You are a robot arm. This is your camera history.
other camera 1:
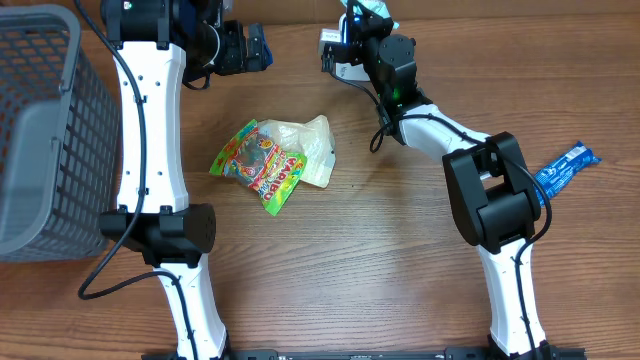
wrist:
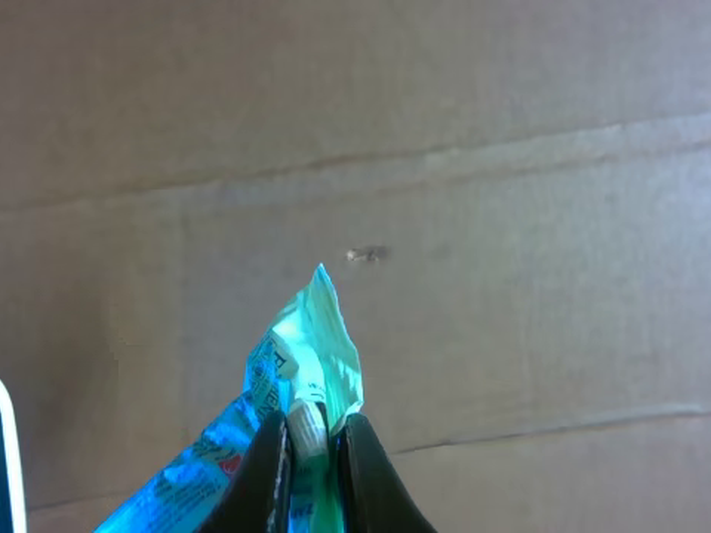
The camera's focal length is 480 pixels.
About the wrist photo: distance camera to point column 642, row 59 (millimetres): 237
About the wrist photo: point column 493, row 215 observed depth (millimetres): 235
